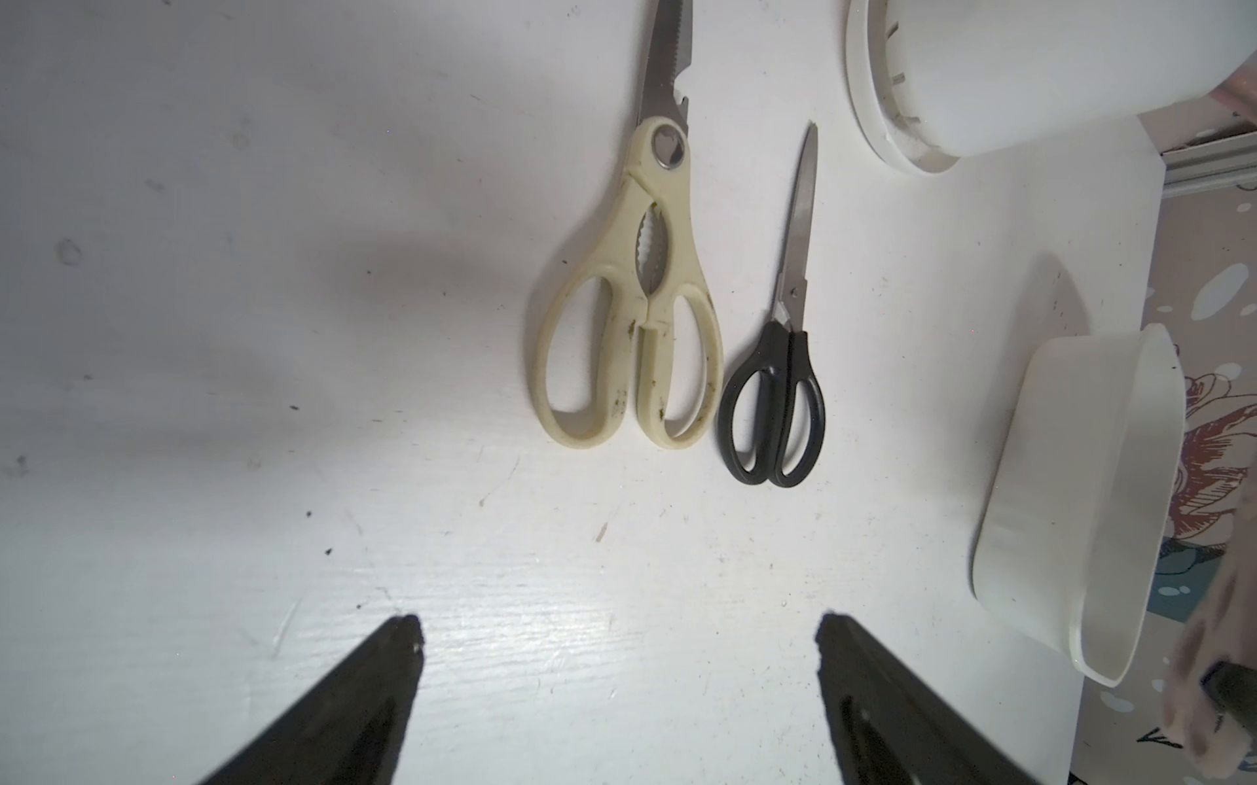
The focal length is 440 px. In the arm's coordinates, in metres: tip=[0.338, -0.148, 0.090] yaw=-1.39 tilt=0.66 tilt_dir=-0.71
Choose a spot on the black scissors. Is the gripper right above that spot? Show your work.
Black scissors: pixel (779, 358)
Going straight down, the gripper lands at: (513, 518)
Offset right in the picture ~ 0.126 m
Offset up in the picture ~ 0.053 m
Picture right, in the arm's axes = (cos(yaw), sin(yaw)) = (cos(-1.39), sin(-1.39)) = (0.180, -0.984)
Picture up, in the arm's axes = (-sin(yaw), cos(yaw)) = (0.984, 0.180)
Move = offset right * picture right + offset up * picture up = 0.126 * (0.180, -0.984) + 0.053 * (0.984, 0.180) = (0.075, -0.114) m
New position = tip + move = (0.338, -0.148) + (0.075, -0.114) = (0.413, -0.262) m
Length of the move = sqrt(0.075**2 + (-0.114)**2) = 0.136 m
Lined up (within 0.02 m)? 0.136 >= 0.02, so no
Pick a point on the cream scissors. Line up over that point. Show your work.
Cream scissors: pixel (656, 170)
Going straight down, the gripper lands at: (513, 518)
Offset right in the picture ~ 0.054 m
Offset up in the picture ~ 0.121 m
Picture right, in the arm's axes = (cos(yaw), sin(yaw)) = (cos(-1.39), sin(-1.39)) = (0.180, -0.984)
Picture up, in the arm's axes = (-sin(yaw), cos(yaw)) = (0.984, 0.180)
Move = offset right * picture right + offset up * picture up = 0.054 * (0.180, -0.984) + 0.121 * (0.984, 0.180) = (0.129, -0.031) m
New position = tip + move = (0.338, -0.148) + (0.129, -0.031) = (0.467, -0.179) m
Length of the move = sqrt(0.129**2 + (-0.031)**2) = 0.133 m
Lined up before moving (within 0.02 m)? 0.133 >= 0.02, so no
